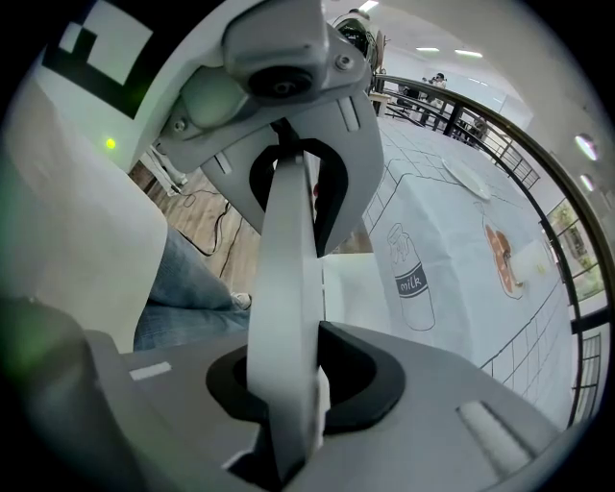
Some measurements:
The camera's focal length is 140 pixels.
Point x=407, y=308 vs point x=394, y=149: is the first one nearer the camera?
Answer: Yep
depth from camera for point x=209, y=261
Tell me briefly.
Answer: Point x=209, y=261 appears at a camera distance of 980 mm.
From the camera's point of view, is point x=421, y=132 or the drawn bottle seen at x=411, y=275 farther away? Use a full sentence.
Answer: Seen from the camera, of the drawn bottle seen at x=411, y=275 and point x=421, y=132 the further one is point x=421, y=132.
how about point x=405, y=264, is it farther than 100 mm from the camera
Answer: Yep
